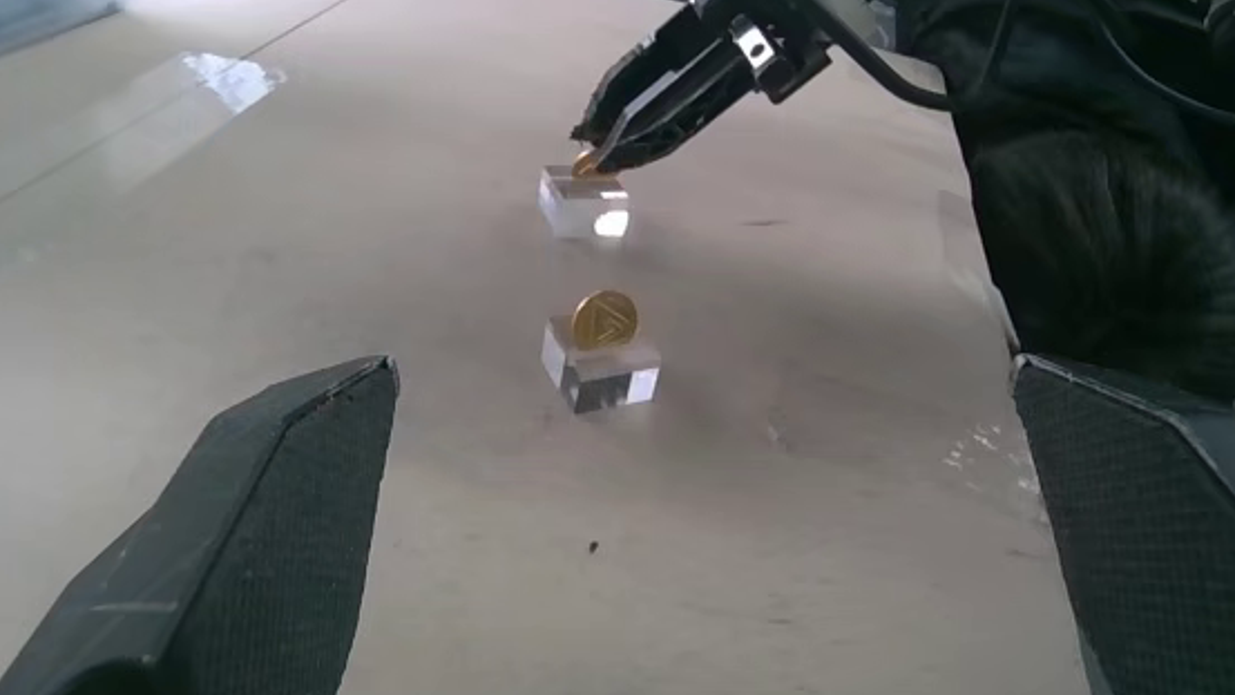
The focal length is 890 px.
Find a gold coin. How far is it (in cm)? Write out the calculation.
Location: (608, 320)
Opposite edges: (572, 320), (637, 320)
Size in pixels = 637 − 572 = 65 px
Actual size ≈ 2.1 cm
Distance = focal length × actual size / size in pixels = 890 × 2.1 / 65 = 28.8 cm
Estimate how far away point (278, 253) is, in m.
0.312
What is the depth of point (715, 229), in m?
0.375
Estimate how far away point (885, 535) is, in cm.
24.8
